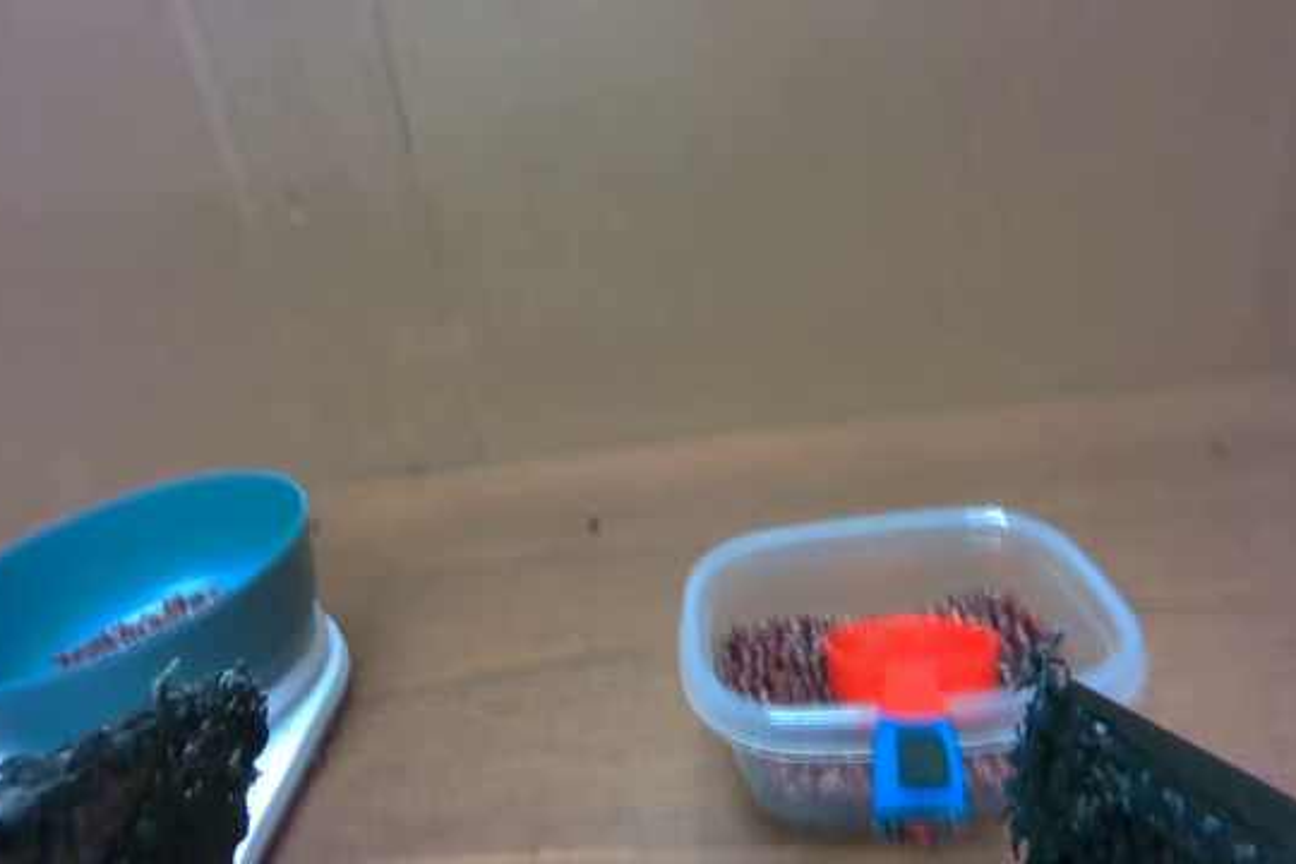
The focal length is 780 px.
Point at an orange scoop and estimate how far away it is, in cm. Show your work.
Position in the image: (930, 639)
Endpoints: (829, 666), (997, 666)
Apparent size = 997 − 829 = 168 px
True size ≈ 6.2 cm
Depth = focal length × true size / apparent size = 780 × 6.2 / 168 = 28.8 cm
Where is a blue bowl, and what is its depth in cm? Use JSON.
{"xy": [205, 531], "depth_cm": 43.3}
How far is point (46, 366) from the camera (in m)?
0.638
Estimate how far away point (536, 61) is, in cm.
52.8
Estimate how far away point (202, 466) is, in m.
0.670
